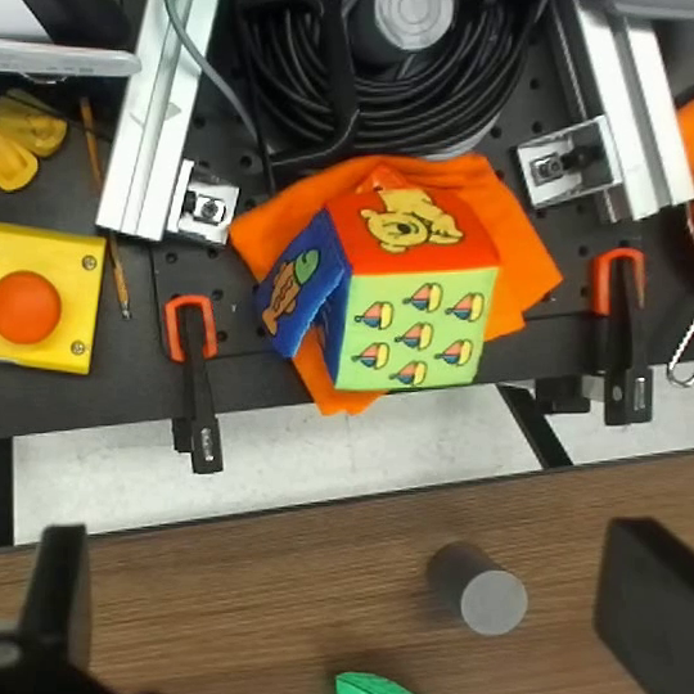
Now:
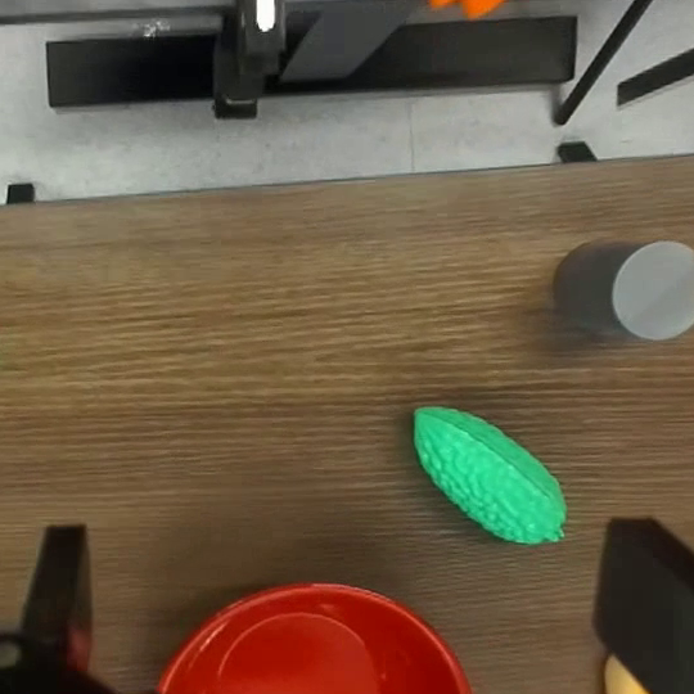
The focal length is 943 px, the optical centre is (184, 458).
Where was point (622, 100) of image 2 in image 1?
hidden
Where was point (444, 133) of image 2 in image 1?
hidden
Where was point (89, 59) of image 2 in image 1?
hidden
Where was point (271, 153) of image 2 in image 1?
hidden
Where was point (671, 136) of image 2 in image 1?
hidden
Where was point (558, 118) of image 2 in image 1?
hidden
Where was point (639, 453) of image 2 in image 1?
[501, 683]
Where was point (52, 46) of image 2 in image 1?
hidden
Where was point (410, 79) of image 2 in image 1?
hidden
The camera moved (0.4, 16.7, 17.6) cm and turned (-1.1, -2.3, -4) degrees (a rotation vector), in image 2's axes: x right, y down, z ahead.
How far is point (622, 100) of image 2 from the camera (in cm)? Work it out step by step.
Match in image 1: hidden, so can't triangulate
Estimated depth: about 108.7 cm
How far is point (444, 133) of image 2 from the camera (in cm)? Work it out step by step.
Match in image 1: hidden, so can't triangulate
Estimated depth: about 110.6 cm
